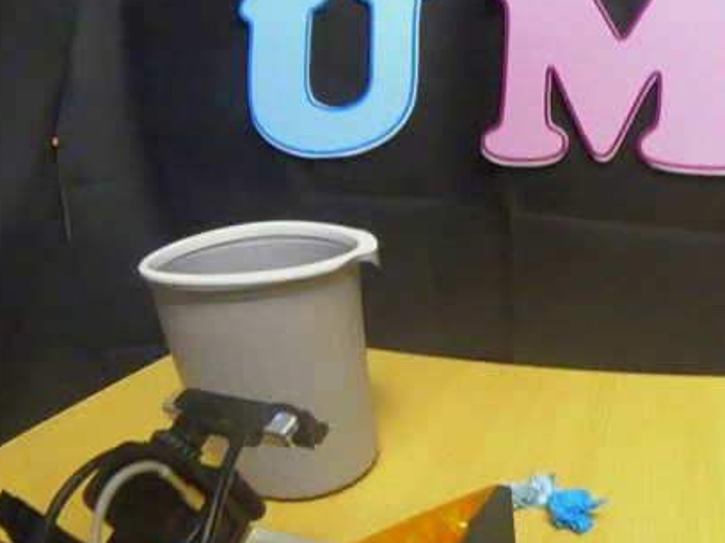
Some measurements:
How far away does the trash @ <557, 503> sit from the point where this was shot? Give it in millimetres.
418 millimetres
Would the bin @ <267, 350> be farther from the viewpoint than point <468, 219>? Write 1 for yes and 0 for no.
0
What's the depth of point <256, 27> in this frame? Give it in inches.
31.4 inches
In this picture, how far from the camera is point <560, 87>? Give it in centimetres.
59.9 centimetres
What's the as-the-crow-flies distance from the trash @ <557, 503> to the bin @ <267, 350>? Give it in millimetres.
269 millimetres
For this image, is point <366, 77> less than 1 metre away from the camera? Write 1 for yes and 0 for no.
1
